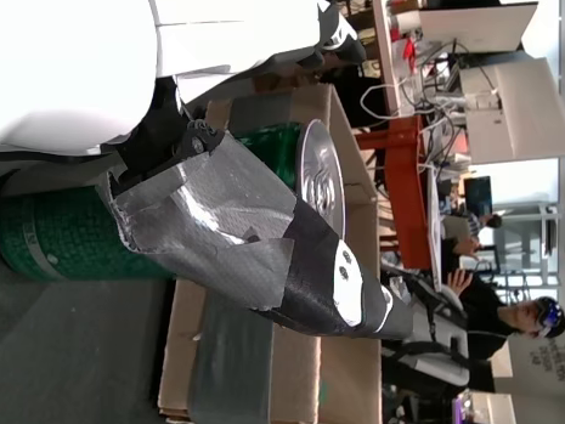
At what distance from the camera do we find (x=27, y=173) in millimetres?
191

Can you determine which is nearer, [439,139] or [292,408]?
[292,408]

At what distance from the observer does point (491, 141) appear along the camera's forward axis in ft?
5.222

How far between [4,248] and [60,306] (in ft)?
0.149

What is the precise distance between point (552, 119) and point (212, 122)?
5.198ft

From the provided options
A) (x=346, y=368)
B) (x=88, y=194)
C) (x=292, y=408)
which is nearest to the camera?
(x=88, y=194)

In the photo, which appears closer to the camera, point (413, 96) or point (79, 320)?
point (79, 320)

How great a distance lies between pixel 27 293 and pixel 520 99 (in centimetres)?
179.7

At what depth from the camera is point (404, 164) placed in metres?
1.296

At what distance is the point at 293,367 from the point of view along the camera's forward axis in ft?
0.812

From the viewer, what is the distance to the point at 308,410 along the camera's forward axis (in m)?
0.238

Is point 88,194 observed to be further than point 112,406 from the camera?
No

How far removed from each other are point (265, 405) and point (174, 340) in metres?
0.066

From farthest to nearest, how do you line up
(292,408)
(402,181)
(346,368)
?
(402,181), (346,368), (292,408)

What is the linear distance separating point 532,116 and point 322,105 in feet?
5.122

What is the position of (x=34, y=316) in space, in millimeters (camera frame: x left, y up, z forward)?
(105, -44, 201)

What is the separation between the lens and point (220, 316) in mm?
270

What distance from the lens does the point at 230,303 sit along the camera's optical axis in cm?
27.2

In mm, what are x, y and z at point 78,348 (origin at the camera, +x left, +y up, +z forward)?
(96, -64, 224)

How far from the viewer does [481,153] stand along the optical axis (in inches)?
62.01

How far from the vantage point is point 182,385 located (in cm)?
26.5

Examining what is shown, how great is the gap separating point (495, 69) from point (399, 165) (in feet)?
2.607

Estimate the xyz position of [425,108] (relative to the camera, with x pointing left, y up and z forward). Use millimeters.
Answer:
(-467, 338, 1577)
